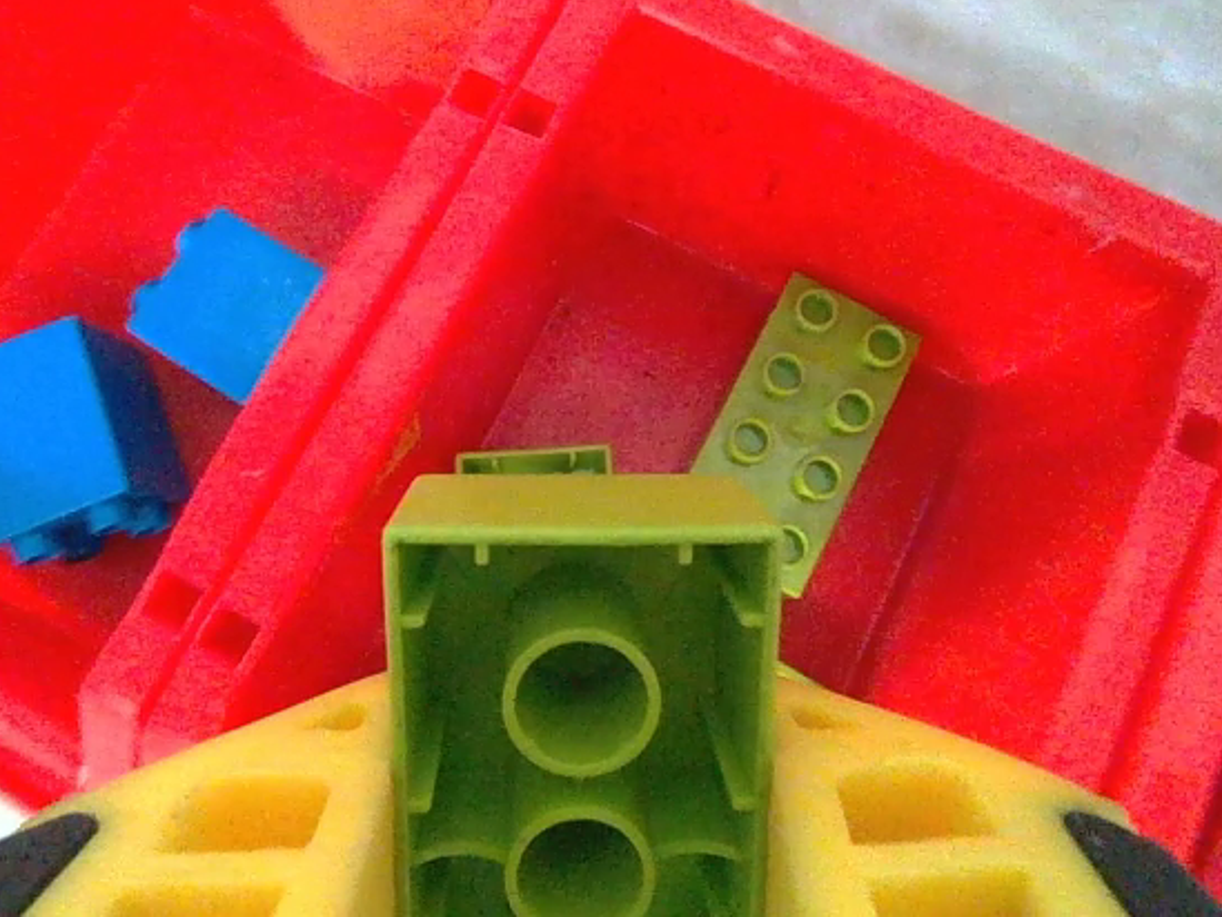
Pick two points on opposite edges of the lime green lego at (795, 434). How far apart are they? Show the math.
Actual span: about 3.1 cm
Edge pixels: (726, 400), (859, 467)
Apparent span = sqrt((859 - 726)^2 + (467 - 400)^2) = 149 px
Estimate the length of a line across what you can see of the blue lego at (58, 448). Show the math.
Actual span: about 4.8 cm
Edge pixels: (22, 335), (93, 553)
Apparent span = sqrt((93 - 22)^2 + (553 - 335)^2) = 229 px
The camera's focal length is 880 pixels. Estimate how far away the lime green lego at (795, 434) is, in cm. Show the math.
Depth = focal length * actual span / apparent span = 880 * 3.1 / 149 = 18.3 cm
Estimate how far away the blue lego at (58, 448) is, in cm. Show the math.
Depth = focal length * actual span / apparent span = 880 * 4.8 / 229 = 18.4 cm
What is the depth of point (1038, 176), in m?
0.137
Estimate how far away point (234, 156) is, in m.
0.218
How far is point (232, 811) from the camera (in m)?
0.070
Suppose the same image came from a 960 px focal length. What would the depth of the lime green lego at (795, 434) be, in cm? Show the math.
Depth = focal length * actual span / apparent span = 960 * 3.1 / 149 = 20.0 cm
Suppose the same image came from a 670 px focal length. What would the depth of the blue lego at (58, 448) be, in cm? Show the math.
Depth = focal length * actual span / apparent span = 670 * 4.8 / 229 = 14.0 cm
